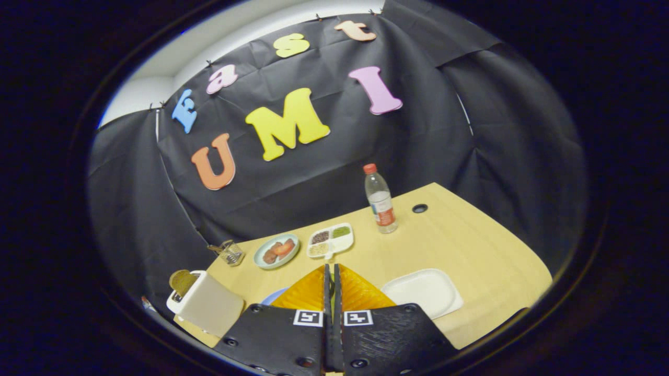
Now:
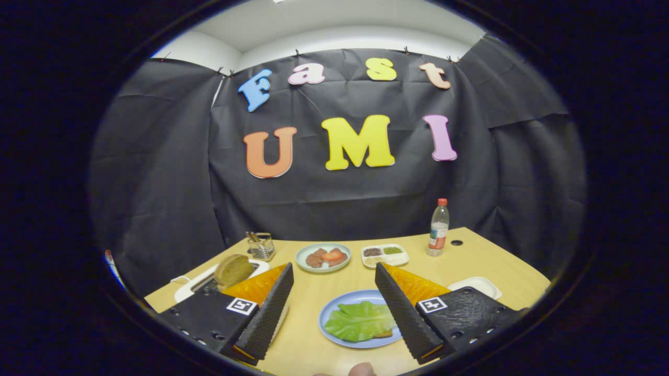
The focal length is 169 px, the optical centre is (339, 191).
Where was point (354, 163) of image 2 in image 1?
[289, 146]
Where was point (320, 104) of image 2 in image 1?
[239, 101]
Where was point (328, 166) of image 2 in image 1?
[266, 157]
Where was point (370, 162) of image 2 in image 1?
[304, 140]
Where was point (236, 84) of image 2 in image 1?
[169, 112]
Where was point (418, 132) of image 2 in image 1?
[348, 91]
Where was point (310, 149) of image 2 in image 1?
[245, 148]
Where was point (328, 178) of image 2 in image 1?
[271, 169]
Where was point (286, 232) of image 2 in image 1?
[257, 230]
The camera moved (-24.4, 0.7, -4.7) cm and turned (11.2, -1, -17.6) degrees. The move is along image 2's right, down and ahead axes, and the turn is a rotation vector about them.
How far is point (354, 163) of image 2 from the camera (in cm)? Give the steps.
Same point in image 1: (289, 146)
Lens distortion: too large to triangulate
Estimated depth ≈ 84.5 cm
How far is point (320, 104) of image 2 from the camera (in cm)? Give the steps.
Same point in image 1: (239, 101)
Lens distortion: too large to triangulate
Estimated depth ≈ 81.1 cm
